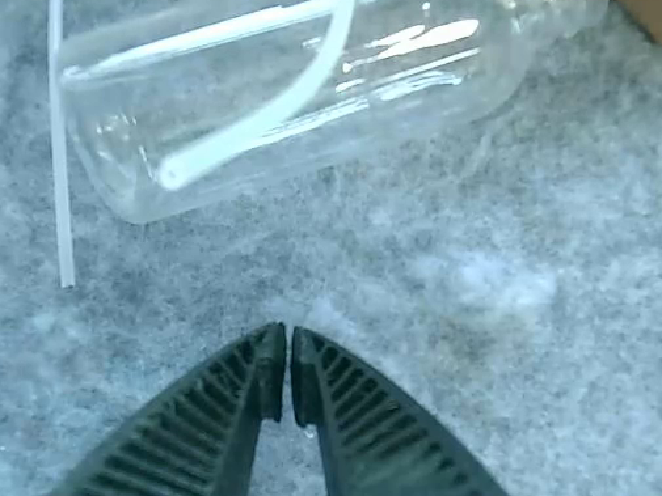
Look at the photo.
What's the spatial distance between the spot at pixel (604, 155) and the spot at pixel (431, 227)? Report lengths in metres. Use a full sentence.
distance from the spot at pixel (604, 155) to the spot at pixel (431, 227) is roughly 0.044 m
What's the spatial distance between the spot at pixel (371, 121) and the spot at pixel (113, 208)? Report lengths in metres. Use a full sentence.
distance from the spot at pixel (371, 121) to the spot at pixel (113, 208) is roughly 0.066 m
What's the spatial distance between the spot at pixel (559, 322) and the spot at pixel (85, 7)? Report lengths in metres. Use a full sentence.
distance from the spot at pixel (559, 322) to the spot at pixel (85, 7) is roughly 0.140 m
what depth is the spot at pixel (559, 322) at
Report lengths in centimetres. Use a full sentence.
The estimated depth of the spot at pixel (559, 322) from the camera is 13.4 cm.
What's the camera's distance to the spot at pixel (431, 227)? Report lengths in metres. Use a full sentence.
The estimated depth of the spot at pixel (431, 227) from the camera is 0.139 m.
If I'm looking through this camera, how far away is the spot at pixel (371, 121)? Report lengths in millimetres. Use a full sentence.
Seen from the camera, the spot at pixel (371, 121) lies at a depth of 143 mm.
